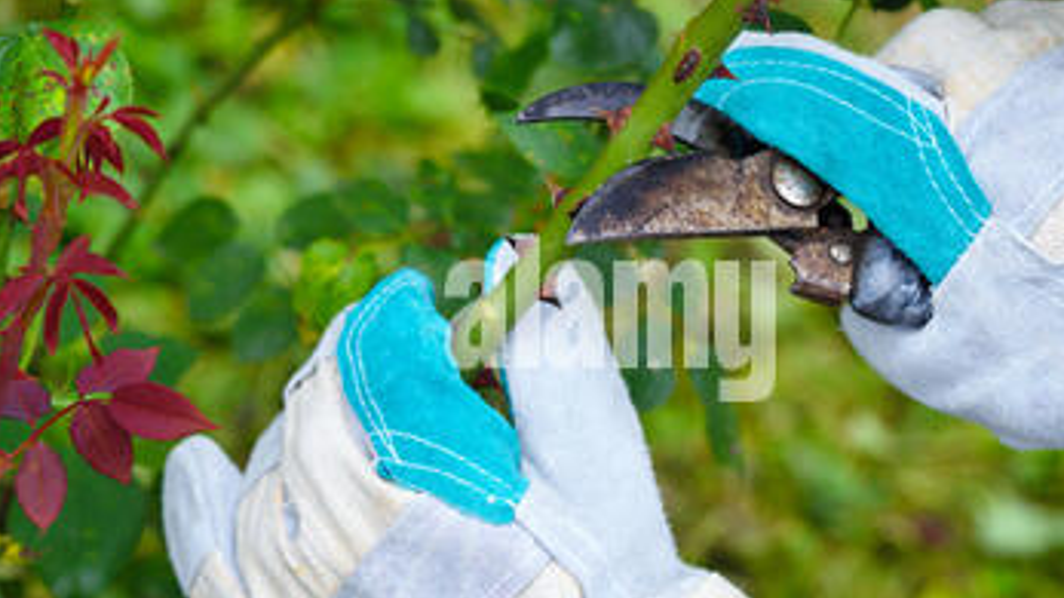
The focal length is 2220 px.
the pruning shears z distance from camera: 0.605 m
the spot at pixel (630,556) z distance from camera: 0.631 m
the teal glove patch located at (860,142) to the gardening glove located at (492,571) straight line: 0.156 m
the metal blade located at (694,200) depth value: 0.601 m
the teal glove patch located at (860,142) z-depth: 0.602 m
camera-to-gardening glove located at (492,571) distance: 0.618 m
